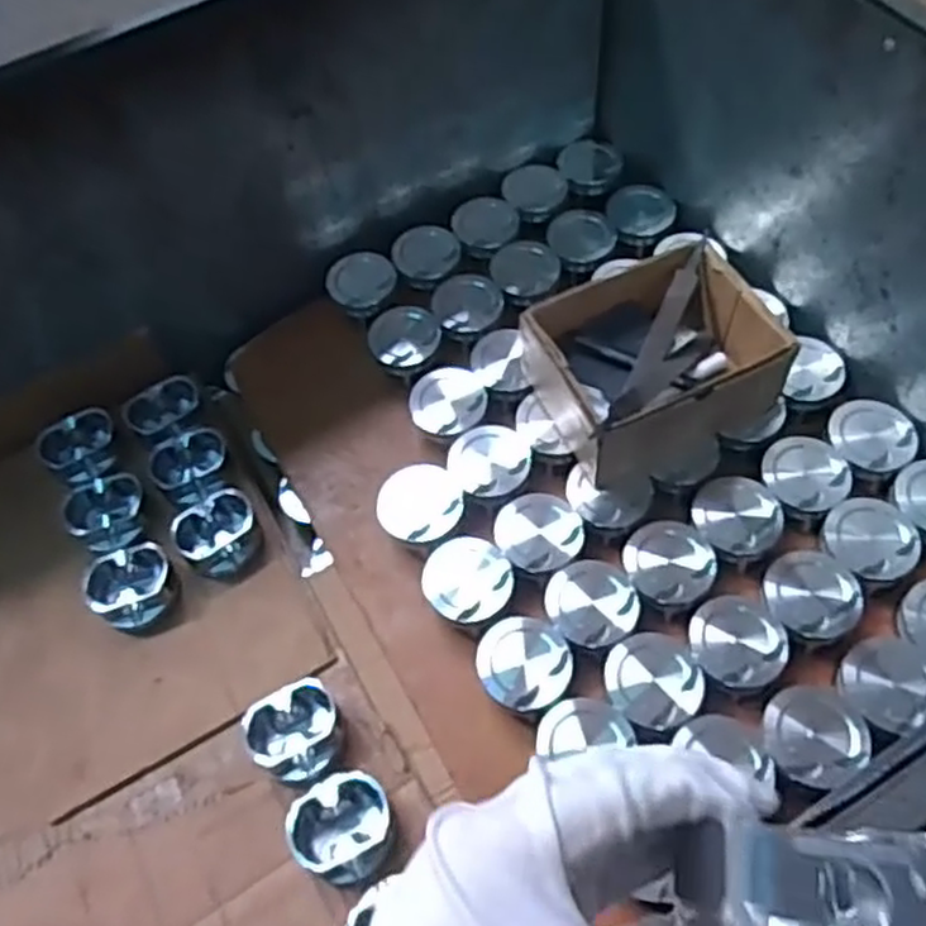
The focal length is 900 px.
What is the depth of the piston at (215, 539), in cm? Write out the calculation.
Opposite edges: (174, 549), (251, 502)
Actual size: about 8.7 cm
Size in the image = sqrt((251 - 174)^2 + (549 - 502)^2) = 90 px
Depth = focal length * actual size / size in the image = 900 * 8.7 / 90 = 87.0 cm
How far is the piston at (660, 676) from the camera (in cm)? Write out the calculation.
Opposite edges: (604, 682), (706, 682)
Actual size: about 8.3 cm
Size in the image = 706 - 604 = 102 px
Depth = focal length * actual size / size in the image = 900 * 8.3 / 102 = 73.2 cm
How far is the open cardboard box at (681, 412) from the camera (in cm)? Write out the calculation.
Opposite edges: (552, 419), (759, 297)
Actual size: about 22.2 cm
Size in the image = sqrt((759 - 552)^2 + (419 - 297)^2) = 240 px
Depth = focal length * actual size / size in the image = 900 * 22.2 / 240 = 83.2 cm
